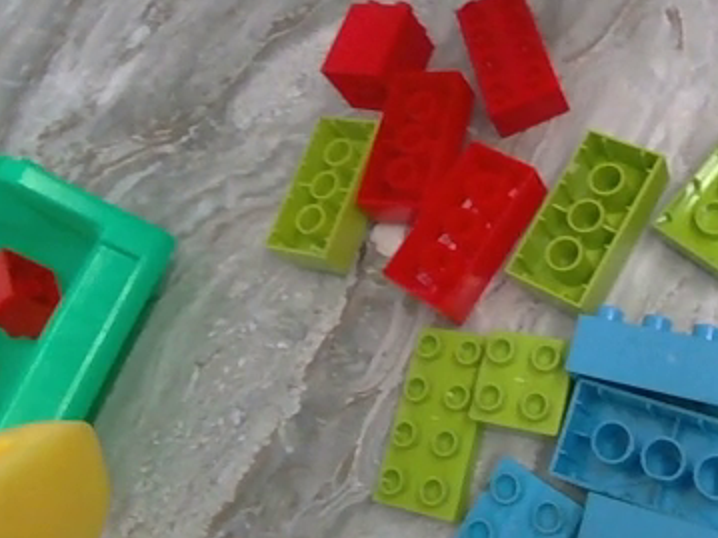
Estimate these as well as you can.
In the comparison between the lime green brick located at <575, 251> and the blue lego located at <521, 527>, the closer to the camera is the blue lego.
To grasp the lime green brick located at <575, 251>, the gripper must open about 1.4 inches.
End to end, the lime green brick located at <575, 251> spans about 2.5 inches.
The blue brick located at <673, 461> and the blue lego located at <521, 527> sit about 2.0 inches from each other.
